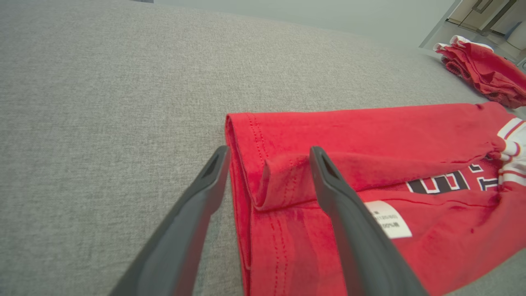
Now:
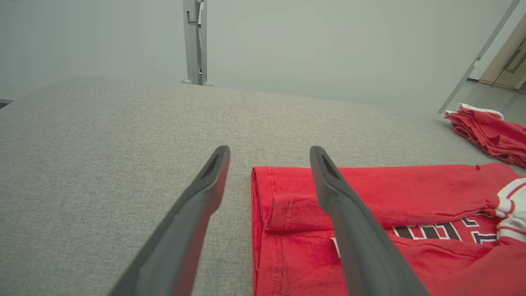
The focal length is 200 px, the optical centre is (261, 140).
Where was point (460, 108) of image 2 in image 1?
[454, 41]
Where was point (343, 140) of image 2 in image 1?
[339, 75]
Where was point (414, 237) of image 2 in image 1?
[427, 191]
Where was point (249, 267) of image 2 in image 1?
[234, 261]
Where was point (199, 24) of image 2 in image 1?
out of view
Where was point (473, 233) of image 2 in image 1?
[479, 179]
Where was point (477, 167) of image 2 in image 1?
[479, 107]
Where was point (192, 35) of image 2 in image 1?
out of view
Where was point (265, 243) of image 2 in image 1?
[257, 227]
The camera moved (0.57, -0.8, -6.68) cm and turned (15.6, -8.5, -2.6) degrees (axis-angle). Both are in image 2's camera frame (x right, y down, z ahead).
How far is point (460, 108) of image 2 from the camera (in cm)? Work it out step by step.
Same point in image 1: (454, 41)
Lens distortion: too large to triangulate
Depth by eye ≈ 40.3 cm
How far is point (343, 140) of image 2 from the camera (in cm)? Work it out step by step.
Same point in image 1: (339, 75)
Lens distortion: small
Corrected for the turn = (339, 75) rotated by (-15.6, 8.5, 2.6) degrees = (373, 133)
Parallax in x = 373 - 343 = 30 px
Pixels from centre = 373 - 261 = 112 px
Depth = (focal length · move right - pixels from centre · move ahead) / parallax = (200 · 0.57 - 112 · (-6.68)) / 30 = (114 - (-748.16)) / 30 = 862.16 / 30 = 28.7 cm
